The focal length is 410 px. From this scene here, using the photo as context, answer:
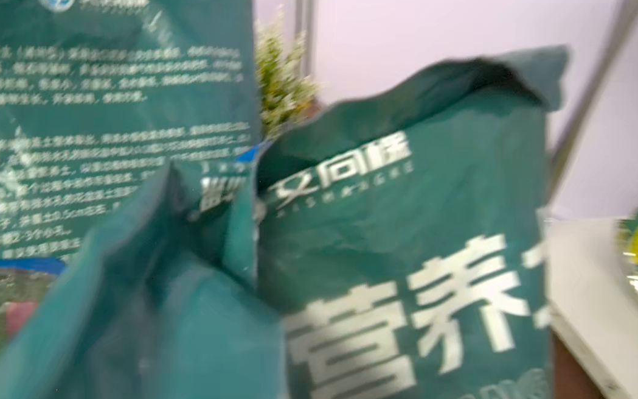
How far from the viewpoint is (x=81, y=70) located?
0.704 feet

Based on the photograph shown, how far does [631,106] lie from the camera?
1.620 ft

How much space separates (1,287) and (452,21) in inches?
23.25

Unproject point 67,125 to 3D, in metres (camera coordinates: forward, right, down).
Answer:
(0.212, -0.143, -0.039)

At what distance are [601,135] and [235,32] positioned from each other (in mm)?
436

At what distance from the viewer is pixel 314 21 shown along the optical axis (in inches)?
29.57

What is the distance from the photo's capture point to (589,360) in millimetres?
369

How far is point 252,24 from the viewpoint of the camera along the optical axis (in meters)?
0.296

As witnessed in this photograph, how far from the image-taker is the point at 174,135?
255 millimetres

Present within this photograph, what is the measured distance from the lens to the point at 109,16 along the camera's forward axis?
22.2cm

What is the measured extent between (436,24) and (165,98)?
0.465 m

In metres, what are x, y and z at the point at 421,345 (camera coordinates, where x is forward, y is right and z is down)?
(0.136, 0.031, 0.043)

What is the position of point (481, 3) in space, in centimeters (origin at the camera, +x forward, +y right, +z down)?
(55.9, 19.4, -22.4)

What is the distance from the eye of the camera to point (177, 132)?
0.841 feet

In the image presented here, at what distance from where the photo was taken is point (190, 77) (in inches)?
10.32

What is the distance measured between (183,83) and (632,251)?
395mm

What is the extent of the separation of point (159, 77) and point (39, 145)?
0.081 m
